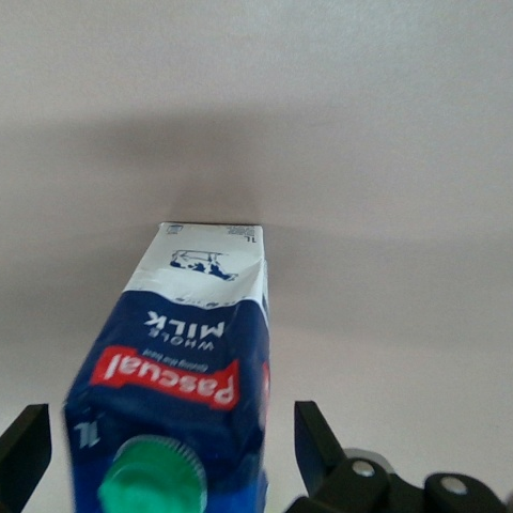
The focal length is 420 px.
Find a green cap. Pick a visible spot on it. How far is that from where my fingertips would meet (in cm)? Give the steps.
Where the fingertips would meet: pixel (173, 408), depth ≈ 16.4 cm
Green cap: pixel (156, 475), depth ≈ 13.6 cm
Forward = object depth − fingertip depth = 13.6 − 16.4 = -2.8 cm
Right of the fingertips ≈ -0.4 cm
Down from the fingertips ≈ 1.2 cm
Straight-line distance = √(forward² + right² + down²) = √((-2.8)² + (-0.4)² + 1.2²) = 3.1 cm
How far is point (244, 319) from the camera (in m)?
0.20
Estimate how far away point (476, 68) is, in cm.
24.5
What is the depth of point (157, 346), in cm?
18.2
